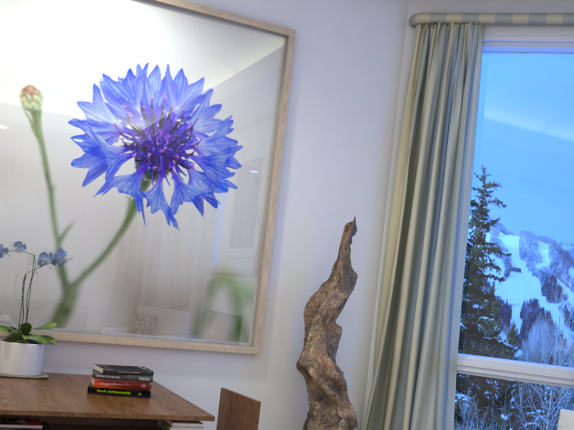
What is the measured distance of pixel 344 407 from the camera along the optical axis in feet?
11.3

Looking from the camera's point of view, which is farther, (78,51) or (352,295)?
(352,295)

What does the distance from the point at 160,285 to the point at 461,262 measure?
4.50ft

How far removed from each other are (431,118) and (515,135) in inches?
16.0

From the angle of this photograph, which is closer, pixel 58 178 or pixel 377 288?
pixel 58 178

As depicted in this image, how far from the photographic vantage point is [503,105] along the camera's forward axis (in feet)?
12.6

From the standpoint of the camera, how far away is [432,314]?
366 centimetres

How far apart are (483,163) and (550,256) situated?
0.54 m

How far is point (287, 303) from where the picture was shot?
3.67 metres

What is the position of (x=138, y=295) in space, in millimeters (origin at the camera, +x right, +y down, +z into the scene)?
(-618, 337, 3405)

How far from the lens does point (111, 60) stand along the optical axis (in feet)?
11.2

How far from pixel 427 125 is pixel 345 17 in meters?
0.63

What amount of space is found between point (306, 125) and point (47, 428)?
1871 mm

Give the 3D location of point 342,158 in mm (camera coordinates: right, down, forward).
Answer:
(260, -263, 3810)

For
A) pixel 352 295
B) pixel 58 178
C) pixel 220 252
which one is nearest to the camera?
pixel 58 178

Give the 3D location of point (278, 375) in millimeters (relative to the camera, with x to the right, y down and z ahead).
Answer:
(-40, 730, 3638)

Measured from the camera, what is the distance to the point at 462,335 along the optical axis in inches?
148

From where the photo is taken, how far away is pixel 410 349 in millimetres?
3663

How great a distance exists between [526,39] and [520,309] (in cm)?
124

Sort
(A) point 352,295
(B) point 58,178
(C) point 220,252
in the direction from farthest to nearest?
1. (A) point 352,295
2. (C) point 220,252
3. (B) point 58,178

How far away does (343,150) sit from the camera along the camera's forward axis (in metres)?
3.81

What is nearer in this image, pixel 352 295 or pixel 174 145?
pixel 174 145

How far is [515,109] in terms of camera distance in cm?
381
